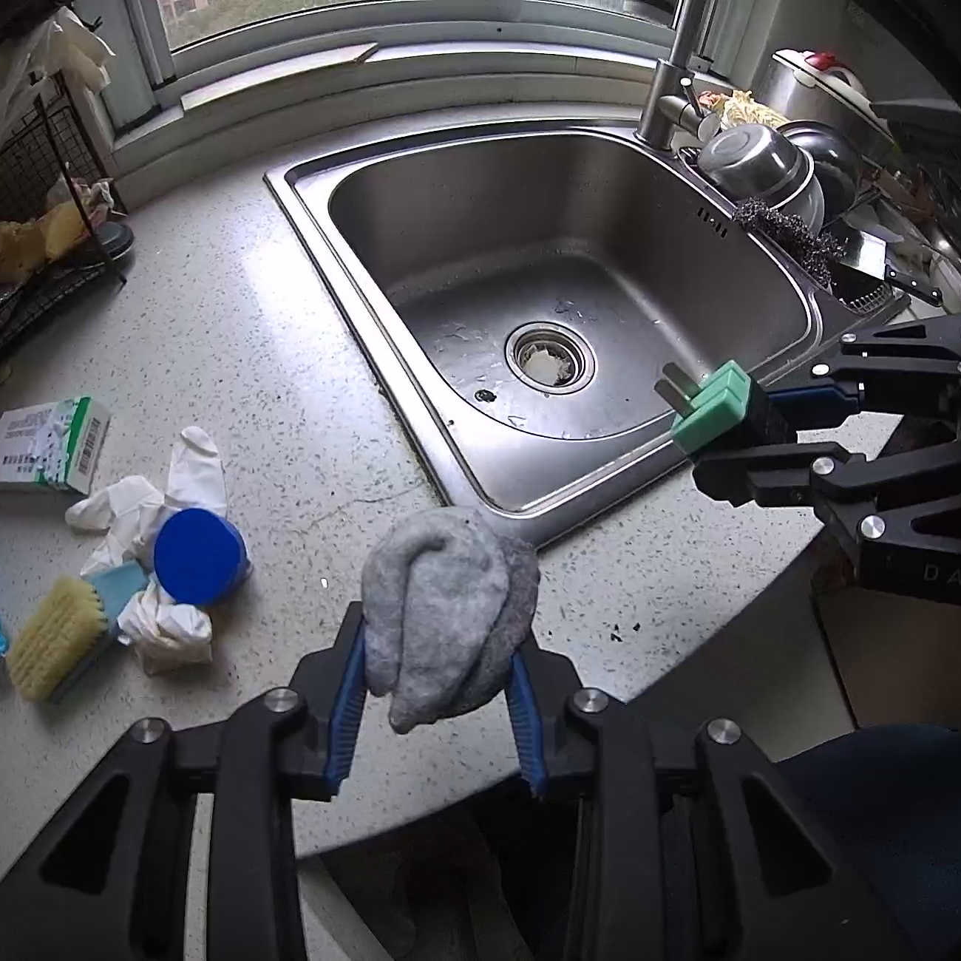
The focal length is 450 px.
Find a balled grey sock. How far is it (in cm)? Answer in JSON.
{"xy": [449, 614], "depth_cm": 9.4}
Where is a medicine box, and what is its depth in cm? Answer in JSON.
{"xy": [46, 444], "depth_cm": 21.1}
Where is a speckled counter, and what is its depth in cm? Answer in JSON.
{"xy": [249, 370], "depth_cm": 23.8}
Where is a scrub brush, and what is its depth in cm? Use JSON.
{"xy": [57, 636], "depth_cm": 16.4}
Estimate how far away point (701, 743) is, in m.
0.062
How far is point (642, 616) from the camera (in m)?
0.191
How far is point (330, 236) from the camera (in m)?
0.284
